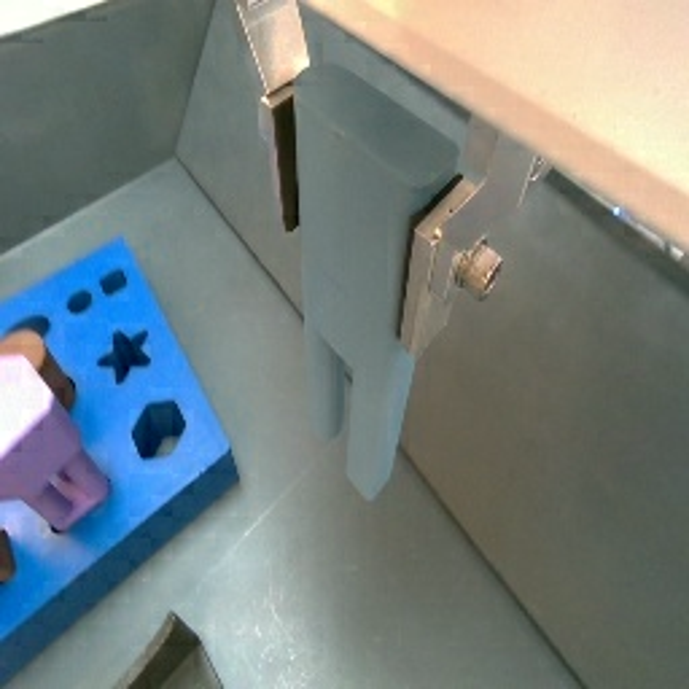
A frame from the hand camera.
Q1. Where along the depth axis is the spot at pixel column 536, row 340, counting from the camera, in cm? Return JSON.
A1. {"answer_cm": 33.1}

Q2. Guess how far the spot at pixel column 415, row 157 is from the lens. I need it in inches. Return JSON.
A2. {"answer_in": 4.2}

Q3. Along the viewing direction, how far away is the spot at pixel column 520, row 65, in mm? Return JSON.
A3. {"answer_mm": 68}

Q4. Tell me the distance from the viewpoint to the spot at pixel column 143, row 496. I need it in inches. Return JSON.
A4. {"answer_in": 12.6}

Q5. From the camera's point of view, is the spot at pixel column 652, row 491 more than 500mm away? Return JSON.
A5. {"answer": false}

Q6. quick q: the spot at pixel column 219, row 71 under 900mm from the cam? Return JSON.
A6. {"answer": true}

